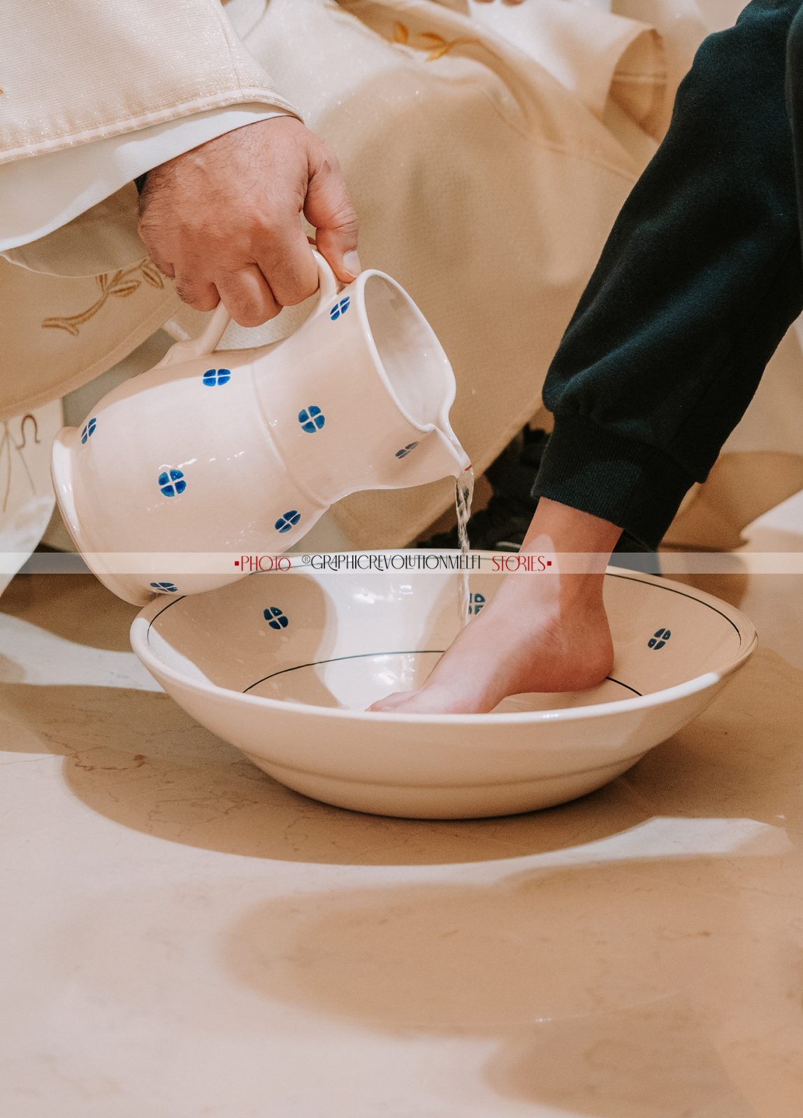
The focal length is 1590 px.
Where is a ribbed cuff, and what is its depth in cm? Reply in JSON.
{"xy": [612, 478], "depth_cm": 96.5}
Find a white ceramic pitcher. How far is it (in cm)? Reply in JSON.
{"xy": [257, 441], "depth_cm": 95.5}
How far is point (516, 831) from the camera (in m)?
0.939
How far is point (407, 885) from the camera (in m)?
0.883
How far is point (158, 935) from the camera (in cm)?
84.2
